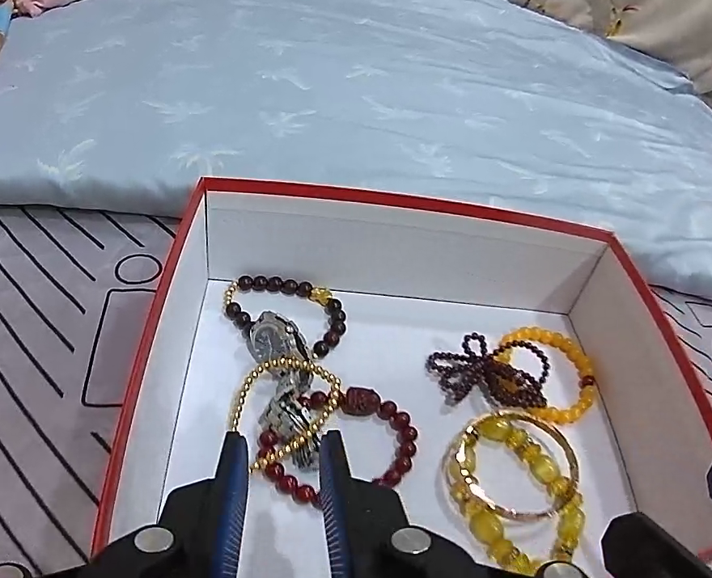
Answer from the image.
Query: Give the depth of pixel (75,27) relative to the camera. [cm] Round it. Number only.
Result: 49
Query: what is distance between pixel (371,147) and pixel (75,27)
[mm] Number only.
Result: 445
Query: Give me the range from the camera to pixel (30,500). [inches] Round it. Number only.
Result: 6
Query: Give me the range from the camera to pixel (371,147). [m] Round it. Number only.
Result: 0.34
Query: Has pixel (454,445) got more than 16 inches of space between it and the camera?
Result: no
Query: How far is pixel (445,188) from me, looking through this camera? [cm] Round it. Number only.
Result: 32
